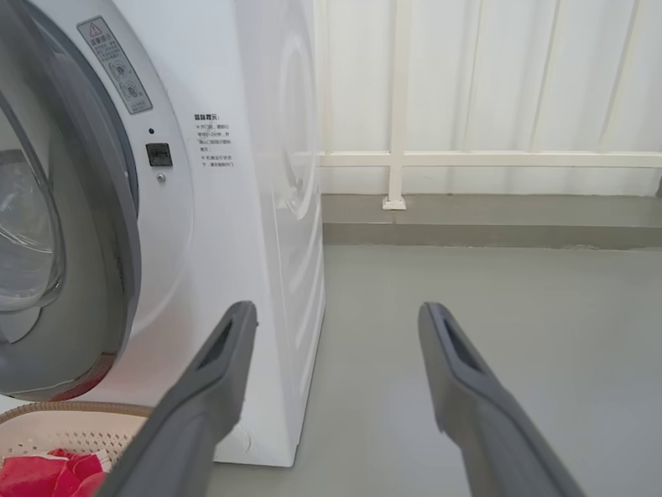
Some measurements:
Prompt: whether the surface at (x=496, y=54) is farther from the viewer than the surface at (x=592, y=406)
Write 1 for yes and 0 for no.
Response: 1

Prompt: Where in the image do you see a door, and how far from the camera (in millimetres)?
Response: (x=111, y=230), 312 mm

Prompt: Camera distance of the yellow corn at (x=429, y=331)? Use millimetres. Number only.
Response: Not in the image

Prompt: Estimate depth: the surface at (x=630, y=410). Use millimetres. Number only.
Response: 682

Prompt: Do you have the white railing in sight? Write 1 for yes and 0 for no.
Response: 1

